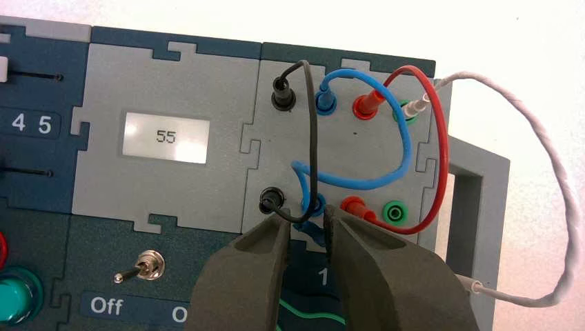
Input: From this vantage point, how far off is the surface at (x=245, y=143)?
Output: 16.7 cm.
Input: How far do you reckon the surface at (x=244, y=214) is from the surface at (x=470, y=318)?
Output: 11.9 cm.
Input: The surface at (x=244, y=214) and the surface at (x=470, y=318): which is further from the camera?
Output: The surface at (x=244, y=214).
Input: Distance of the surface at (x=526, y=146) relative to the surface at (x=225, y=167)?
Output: 25.4 cm.
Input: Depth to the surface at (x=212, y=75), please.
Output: 16.8 cm.
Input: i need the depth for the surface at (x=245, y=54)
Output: 16.8 cm.
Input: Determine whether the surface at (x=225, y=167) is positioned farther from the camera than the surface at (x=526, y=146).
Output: No.
